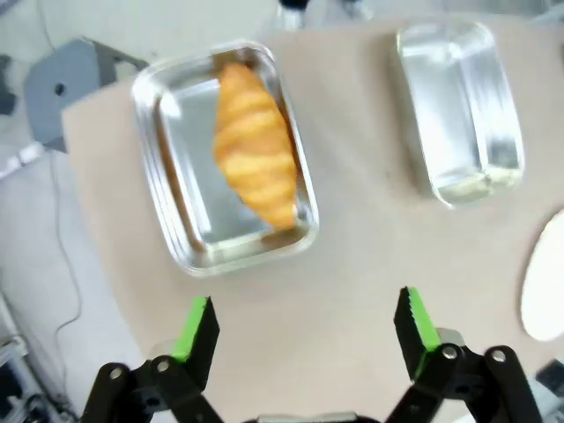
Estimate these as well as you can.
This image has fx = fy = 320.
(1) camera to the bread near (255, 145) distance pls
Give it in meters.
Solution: 0.240 metres.
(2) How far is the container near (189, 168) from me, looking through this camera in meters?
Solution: 0.302 metres.
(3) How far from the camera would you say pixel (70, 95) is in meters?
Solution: 0.675 metres.
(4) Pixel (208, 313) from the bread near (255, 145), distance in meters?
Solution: 0.147 metres.
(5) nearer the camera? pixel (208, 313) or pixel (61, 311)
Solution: Pixel (208, 313).
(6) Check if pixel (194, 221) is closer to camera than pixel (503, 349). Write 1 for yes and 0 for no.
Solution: 0
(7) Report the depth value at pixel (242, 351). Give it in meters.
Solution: 0.341 metres.
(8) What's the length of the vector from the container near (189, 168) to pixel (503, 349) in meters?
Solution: 0.289 metres.
